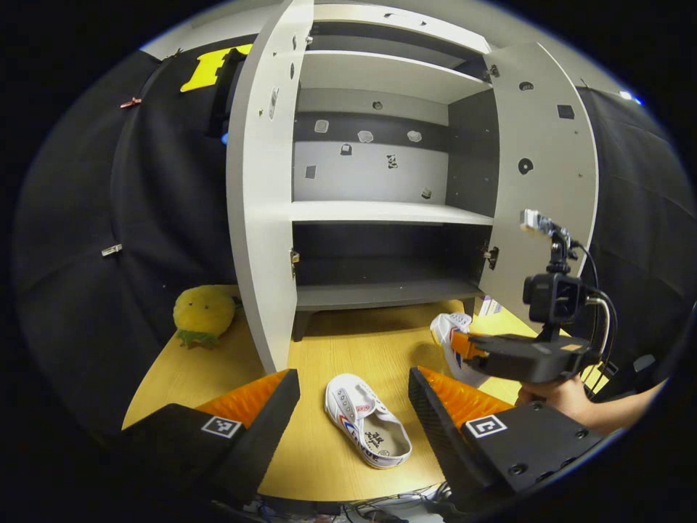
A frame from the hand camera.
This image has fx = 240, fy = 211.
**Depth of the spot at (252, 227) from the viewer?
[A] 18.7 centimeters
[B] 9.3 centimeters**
A

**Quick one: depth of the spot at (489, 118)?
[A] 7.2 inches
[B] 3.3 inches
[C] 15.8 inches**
C

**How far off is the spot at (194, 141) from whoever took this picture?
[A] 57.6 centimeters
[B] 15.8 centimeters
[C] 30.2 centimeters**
A

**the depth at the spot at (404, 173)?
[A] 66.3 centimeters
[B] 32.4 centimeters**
A

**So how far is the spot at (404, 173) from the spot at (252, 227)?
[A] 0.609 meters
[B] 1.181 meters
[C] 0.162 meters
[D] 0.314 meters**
A

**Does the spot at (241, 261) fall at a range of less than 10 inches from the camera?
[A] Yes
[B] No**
A

